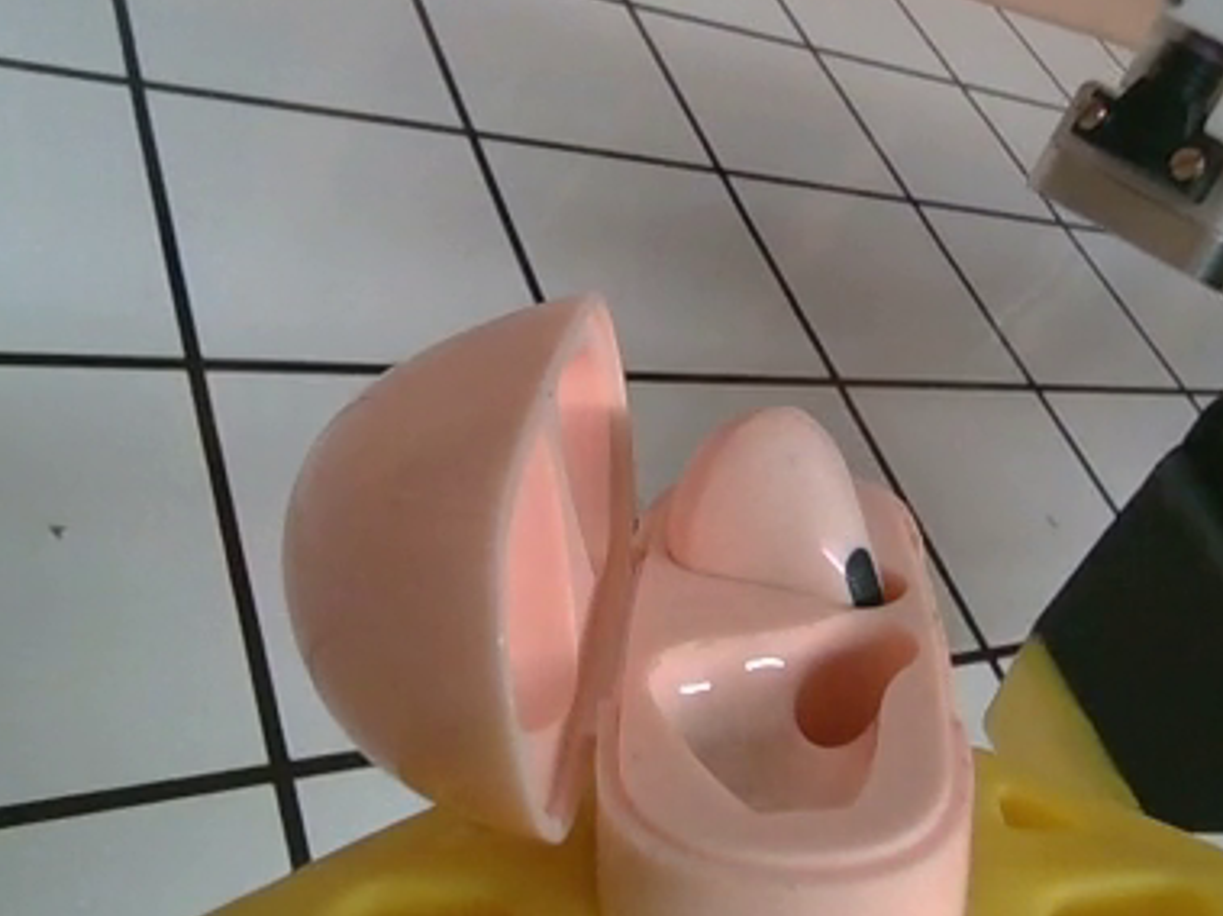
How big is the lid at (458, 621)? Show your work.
Actual size: about 2.8 cm
Endpoints: (458, 337), (458, 807)
Size in the image = 807 - 337 = 470 px
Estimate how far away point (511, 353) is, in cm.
7.7
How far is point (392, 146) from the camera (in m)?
0.38
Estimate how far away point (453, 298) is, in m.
0.35
